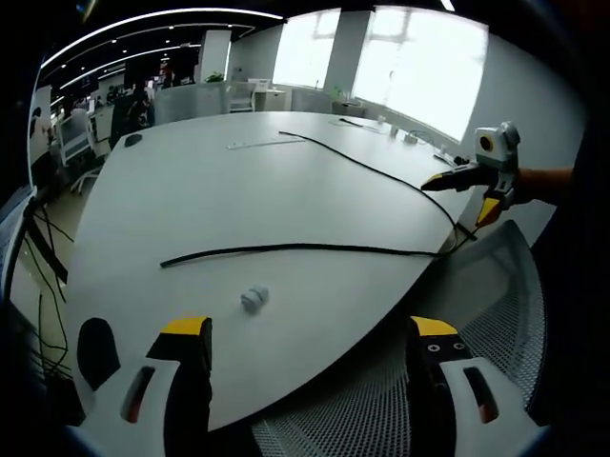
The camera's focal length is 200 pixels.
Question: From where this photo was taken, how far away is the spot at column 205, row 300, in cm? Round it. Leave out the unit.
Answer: 21

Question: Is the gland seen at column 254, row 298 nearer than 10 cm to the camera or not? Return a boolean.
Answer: false

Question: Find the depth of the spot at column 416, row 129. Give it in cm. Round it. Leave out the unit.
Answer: 213

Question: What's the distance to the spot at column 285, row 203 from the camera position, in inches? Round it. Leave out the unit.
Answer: 15

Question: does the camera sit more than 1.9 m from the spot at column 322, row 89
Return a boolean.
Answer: true

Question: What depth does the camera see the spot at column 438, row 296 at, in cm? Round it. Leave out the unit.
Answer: 26

